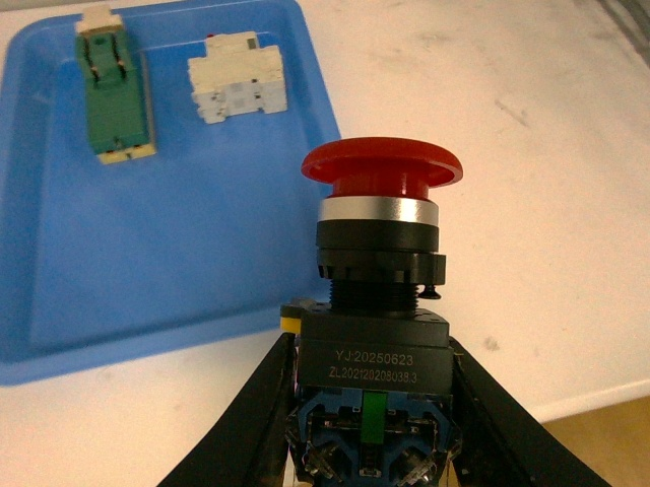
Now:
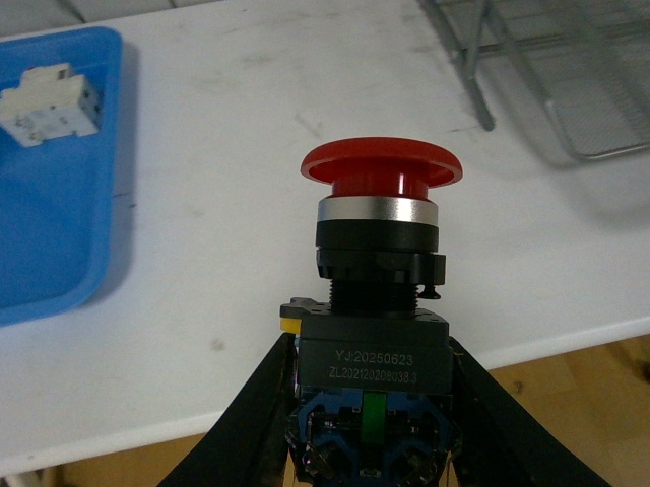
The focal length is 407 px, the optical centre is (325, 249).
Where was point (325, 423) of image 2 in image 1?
moved
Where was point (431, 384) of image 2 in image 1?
on the gripper
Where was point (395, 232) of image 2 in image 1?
moved
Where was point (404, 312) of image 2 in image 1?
on the gripper
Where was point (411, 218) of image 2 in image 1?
moved
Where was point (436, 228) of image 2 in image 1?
on the gripper
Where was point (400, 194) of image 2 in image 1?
moved
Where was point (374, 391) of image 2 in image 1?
moved
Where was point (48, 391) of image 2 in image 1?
out of view
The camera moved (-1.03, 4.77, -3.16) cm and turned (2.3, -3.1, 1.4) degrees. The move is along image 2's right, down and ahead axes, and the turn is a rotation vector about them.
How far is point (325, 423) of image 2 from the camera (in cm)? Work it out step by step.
Same point in image 1: it moved, so can't triangulate
Estimated depth ≈ 8.0 cm
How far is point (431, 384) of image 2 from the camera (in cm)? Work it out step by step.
Same point in image 1: it moves with the camera, so can't triangulate
Estimated depth ≈ 7.7 cm
